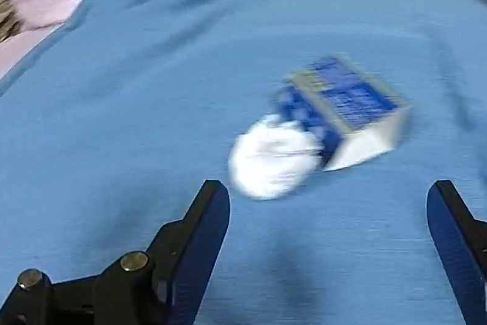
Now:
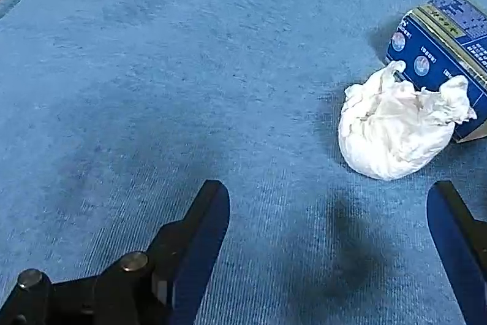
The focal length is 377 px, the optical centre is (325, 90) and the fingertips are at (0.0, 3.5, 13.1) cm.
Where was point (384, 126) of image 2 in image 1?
[263, 160]
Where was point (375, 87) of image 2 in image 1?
[258, 133]
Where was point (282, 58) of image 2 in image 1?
[207, 118]
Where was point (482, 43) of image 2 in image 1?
[345, 93]
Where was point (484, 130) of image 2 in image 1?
[346, 159]
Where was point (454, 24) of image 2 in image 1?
[325, 80]
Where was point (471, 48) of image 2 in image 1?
[333, 97]
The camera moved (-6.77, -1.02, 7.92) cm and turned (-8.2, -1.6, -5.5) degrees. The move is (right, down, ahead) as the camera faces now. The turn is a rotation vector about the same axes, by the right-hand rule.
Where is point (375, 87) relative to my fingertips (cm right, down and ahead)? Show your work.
Match in image 1: (258, 133)
Lens distortion: small
With the camera's turn undone = (258, 133) rotated by (8.2, 1.6, 5.5) degrees = (268, 73)
Shift in x = 268 - 375 = -107 px
Pixels from centre = 268 - 325 = -57 px
Depth = (focal length · move right - pixels from centre · move ahead) / shift = (377 · (-6.77) - (-57) · 7.92) / (-107) = (-2552.29 - (-451.44)) / (-107) = -2100.85 / (-107) = 19.6 cm
Right of the camera = (x - centre x) · depth / focal length = (375 - 325) · 19.6 / 377 = 2.6 cm
Down from the camera = (y - centre y) · depth / focal length = (87 - 90) · 19.6 / 377 = -0.2 cm
Offset = (right, down, depth) - fingertips = (2.6, -0.2, 19.6) - (0.0, 3.5, 13.1) = (2.6, -3.7, 6.5) cm
Would closing now pinch that exact spot? no
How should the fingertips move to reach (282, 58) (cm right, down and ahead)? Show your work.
Match in image 1: (207, 118)
Lens distortion: too large to triangulate
Depth by eye ≈ 23.7 cm
Right of the camera = (x - centre x) · depth / focal length = (282 - 325) · 23.7 / 377 = -2.7 cm
Down from the camera = (y - centre y) · depth / focal length = (58 - 90) · 23.7 / 377 = -2.0 cm
Offset = (right, down, depth) - fingertips = (-2.7, -2.0, 23.7) - (0.0, 3.5, 13.1) = (-2.7, -5.5, 10.6) cm
Would closing now pinch that exact spot? no
